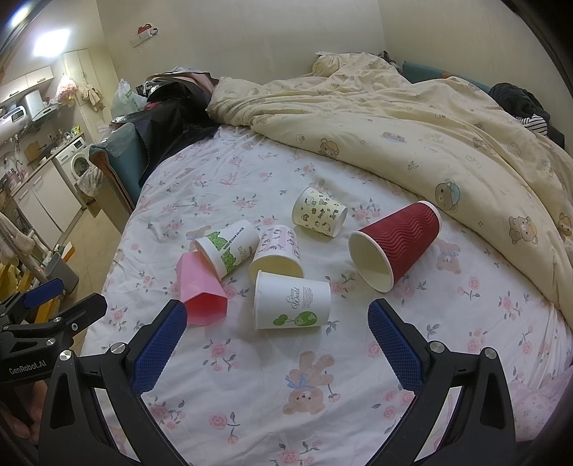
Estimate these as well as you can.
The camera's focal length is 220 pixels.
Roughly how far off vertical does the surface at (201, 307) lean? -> Approx. 3 degrees
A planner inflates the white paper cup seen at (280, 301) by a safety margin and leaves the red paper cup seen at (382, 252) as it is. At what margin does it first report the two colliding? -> Approx. 0.061 m
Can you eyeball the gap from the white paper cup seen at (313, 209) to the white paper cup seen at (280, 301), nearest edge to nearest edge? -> Approx. 0.102 m
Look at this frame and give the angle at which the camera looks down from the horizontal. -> Approx. 45 degrees
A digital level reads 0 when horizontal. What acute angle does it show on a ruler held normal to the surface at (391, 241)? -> Approx. 73 degrees
